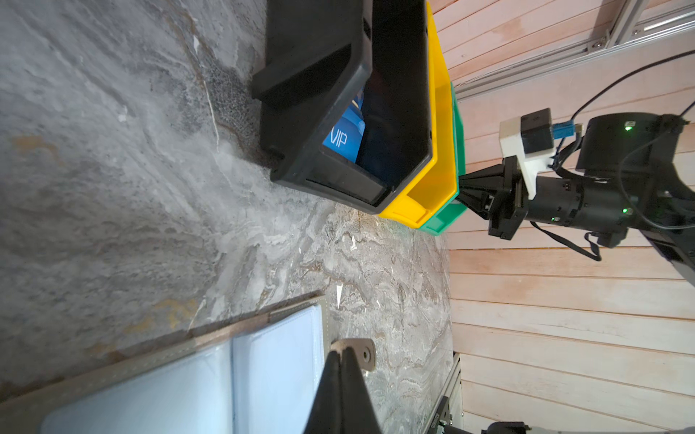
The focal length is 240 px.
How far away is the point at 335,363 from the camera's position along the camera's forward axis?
8.4 cm

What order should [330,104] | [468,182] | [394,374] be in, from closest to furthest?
[330,104], [394,374], [468,182]

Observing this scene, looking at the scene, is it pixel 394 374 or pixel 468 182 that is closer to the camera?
pixel 394 374

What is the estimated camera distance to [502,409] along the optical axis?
0.648 metres

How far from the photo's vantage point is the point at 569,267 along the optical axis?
1.956 feet

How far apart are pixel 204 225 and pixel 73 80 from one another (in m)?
0.066

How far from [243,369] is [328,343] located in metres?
0.080

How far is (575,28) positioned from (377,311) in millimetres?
766

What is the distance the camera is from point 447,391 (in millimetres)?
540

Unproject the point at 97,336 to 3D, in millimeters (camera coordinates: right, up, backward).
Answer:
(-88, -38, -88)

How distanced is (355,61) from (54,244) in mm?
126

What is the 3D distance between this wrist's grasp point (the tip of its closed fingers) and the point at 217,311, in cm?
7.0

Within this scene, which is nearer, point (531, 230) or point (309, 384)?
point (309, 384)

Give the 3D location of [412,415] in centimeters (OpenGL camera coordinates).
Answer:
(10.6, -26.1, -35.4)

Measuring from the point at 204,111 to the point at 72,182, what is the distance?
62 mm

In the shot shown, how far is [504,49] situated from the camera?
616 millimetres

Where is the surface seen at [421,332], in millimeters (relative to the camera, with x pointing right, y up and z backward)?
(138, -171, -412)

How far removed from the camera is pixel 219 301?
4.97 inches

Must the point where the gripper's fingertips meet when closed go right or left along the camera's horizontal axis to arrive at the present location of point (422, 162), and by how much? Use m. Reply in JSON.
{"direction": "right", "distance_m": 0.068}

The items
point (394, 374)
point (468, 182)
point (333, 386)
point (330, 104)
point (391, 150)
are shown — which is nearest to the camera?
point (333, 386)

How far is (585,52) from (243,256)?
87.8 cm

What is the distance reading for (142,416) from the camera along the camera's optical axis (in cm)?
9.2

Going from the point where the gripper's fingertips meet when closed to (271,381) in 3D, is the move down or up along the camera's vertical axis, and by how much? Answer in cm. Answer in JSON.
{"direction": "down", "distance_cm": 3.1}

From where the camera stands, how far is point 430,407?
0.429 meters

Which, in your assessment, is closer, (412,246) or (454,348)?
(412,246)

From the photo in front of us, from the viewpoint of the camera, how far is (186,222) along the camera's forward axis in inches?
4.54

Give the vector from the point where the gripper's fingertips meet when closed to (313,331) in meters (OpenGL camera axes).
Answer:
(-0.017, -0.018, -0.074)
